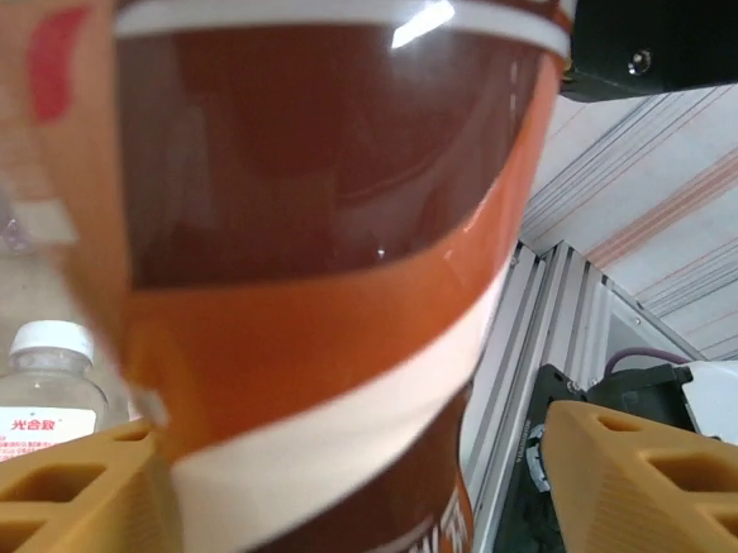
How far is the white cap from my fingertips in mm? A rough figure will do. 248
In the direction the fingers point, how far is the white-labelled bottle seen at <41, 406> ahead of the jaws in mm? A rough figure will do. 116
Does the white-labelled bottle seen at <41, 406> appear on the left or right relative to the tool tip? left
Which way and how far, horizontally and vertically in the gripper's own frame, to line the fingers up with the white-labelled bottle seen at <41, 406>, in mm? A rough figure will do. left 167, down 110
